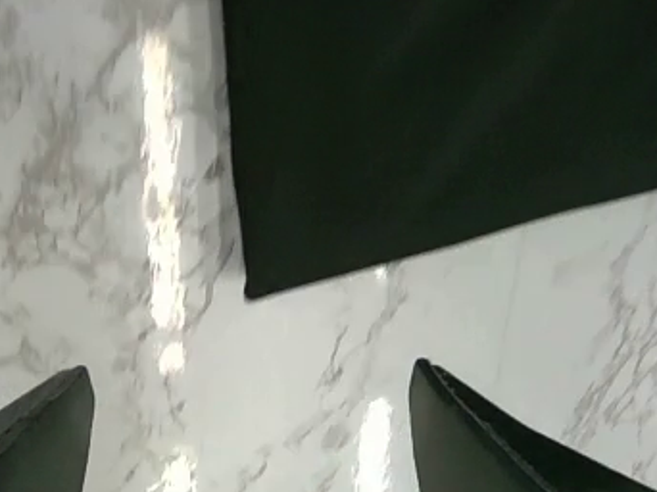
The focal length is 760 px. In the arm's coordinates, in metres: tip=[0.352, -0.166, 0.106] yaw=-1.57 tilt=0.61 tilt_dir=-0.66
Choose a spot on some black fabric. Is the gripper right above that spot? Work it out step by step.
Black fabric: at (494, 27)
Spot straight below the gripper: (125, 237)
Gap right in the image ~ 0.119 m
Gap up in the image ~ 0.058 m
Image right, in the arm's axes = (cos(yaw), sin(yaw)) = (cos(-1.57), sin(-1.57)) = (0.001, -1.000)
Image up, in the arm's axes = (-sin(yaw), cos(yaw)) = (1.000, 0.001)
Move = gap right * image right + gap up * image up = 0.119 * (0.001, -1.000) + 0.058 * (1.000, 0.001) = (0.058, -0.119) m
New position = tip + move = (0.352, -0.166) + (0.058, -0.119) = (0.410, -0.285) m
Length of the move = sqrt(0.058**2 + (-0.119)**2) = 0.132 m
Lined up (within 0.02 m)? 0.132 >= 0.02, so no
